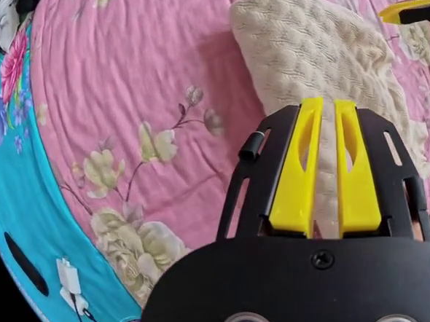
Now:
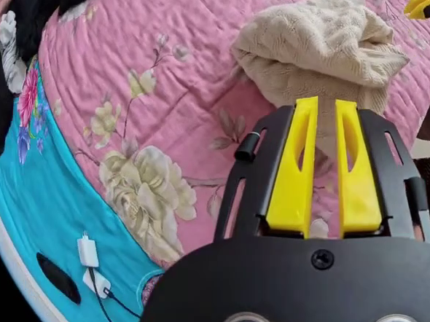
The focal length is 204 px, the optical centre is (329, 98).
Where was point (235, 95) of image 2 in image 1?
hidden
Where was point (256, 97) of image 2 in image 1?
hidden
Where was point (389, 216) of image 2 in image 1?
on the gripper
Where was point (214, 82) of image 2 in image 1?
hidden
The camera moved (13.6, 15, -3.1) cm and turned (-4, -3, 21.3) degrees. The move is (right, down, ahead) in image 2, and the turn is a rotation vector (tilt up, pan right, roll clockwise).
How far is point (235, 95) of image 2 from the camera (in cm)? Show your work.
Match in image 1: hidden, so can't triangulate
Estimated depth ≈ 32.4 cm
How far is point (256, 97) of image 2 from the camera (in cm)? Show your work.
Match in image 1: hidden, so can't triangulate
Estimated depth ≈ 33.3 cm
